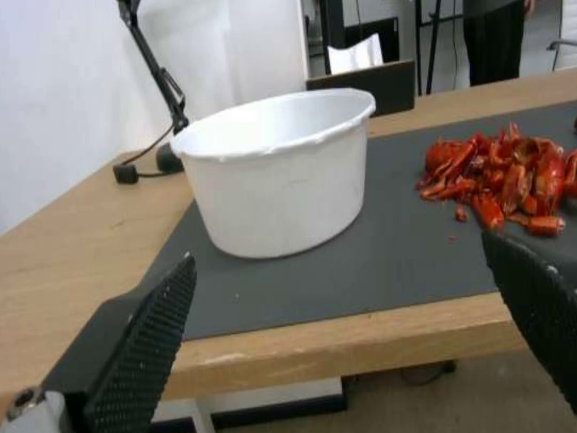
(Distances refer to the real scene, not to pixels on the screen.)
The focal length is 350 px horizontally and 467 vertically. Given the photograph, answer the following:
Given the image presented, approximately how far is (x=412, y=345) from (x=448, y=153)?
25.0 cm

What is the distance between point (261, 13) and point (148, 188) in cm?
39.0

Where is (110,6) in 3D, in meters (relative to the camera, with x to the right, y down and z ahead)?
(-0.398, -0.352, 0.793)

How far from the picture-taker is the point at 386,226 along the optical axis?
35.5 cm

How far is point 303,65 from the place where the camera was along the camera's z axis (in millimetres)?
818

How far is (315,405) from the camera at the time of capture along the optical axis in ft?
3.723

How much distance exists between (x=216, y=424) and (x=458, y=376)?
32.46 inches

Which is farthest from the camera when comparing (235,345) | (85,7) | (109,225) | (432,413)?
(432,413)

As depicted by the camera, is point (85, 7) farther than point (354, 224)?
Yes

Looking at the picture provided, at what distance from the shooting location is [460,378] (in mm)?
1128

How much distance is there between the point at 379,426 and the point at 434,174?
0.844 m

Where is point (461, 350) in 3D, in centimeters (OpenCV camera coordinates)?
(11.9, 6.9, 23.1)

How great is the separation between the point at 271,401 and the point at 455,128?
0.878 m

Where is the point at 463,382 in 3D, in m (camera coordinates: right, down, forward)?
(0.583, 0.415, 1.114)

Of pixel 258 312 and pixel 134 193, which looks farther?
pixel 134 193

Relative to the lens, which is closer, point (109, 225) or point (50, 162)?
point (109, 225)

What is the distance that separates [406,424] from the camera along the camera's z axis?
3.450ft

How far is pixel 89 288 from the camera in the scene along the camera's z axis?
1.276 feet

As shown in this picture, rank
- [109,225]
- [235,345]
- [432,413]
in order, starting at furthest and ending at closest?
[432,413] → [109,225] → [235,345]

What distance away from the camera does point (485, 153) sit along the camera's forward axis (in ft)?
1.293

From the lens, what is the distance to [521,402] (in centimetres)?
103.3

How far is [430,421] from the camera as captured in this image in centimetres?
104.5

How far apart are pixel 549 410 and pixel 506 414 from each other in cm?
12.8
